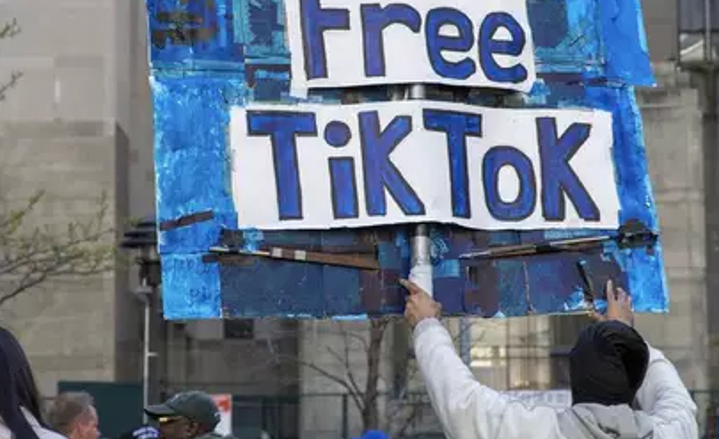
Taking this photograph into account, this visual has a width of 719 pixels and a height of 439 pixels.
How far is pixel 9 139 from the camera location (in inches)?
1337

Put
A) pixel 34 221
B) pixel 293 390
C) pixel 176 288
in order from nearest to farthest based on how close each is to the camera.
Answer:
pixel 176 288, pixel 34 221, pixel 293 390

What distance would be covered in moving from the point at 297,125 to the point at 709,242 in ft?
119

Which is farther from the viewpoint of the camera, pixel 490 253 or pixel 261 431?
pixel 261 431

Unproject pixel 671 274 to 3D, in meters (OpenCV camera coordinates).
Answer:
(5.75, 1.01, 36.36)

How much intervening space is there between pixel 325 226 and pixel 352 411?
29.4m

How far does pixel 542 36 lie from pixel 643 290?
1.28 meters

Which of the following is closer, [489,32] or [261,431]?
[489,32]

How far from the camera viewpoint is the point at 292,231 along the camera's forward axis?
8456 millimetres

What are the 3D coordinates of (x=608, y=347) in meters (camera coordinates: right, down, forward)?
(0.80, 0.41, 6.39)

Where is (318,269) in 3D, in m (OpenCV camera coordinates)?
(-0.17, 0.21, 8.43)

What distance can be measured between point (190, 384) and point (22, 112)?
6761mm

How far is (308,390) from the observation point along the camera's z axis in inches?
1495

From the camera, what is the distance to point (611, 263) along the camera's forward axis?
885 centimetres

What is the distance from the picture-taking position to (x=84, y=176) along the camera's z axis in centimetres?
3393

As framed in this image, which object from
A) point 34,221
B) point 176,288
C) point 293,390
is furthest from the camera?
point 293,390

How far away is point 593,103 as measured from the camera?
29.7ft

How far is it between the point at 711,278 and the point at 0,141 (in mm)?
16956

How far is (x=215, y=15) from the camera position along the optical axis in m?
8.76

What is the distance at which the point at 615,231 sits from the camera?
29.1 feet

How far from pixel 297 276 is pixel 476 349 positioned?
29.6 metres

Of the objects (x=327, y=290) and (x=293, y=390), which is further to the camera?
(x=293, y=390)

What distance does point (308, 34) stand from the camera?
8734 mm
